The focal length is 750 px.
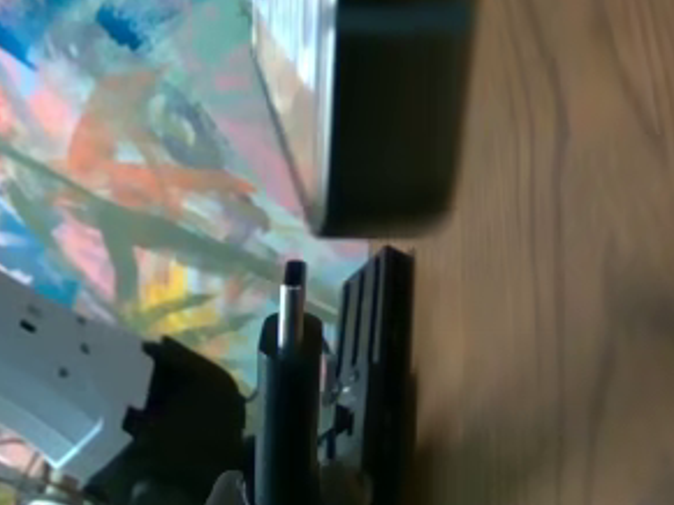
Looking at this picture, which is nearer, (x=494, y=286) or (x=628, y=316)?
(x=628, y=316)

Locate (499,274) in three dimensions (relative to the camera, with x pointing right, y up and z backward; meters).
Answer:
(0.093, -0.013, -0.448)

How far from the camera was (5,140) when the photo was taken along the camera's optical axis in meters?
1.02

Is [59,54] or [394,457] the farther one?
[59,54]

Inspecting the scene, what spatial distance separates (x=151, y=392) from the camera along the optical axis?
373mm

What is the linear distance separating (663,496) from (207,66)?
73.9cm

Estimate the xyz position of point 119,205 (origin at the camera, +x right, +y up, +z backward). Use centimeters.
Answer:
(-32.5, 7.1, -109.2)

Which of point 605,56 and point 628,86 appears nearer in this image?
point 628,86

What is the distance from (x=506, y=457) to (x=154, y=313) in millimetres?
990

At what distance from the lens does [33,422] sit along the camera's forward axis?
344 millimetres

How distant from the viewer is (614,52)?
44.7cm

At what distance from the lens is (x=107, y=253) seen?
1178mm

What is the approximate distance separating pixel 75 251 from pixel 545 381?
96.6cm

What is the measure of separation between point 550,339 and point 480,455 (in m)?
0.07

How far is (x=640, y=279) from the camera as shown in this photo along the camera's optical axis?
1.145 ft

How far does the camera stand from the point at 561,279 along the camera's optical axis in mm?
398

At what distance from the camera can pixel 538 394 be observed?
1.223 feet
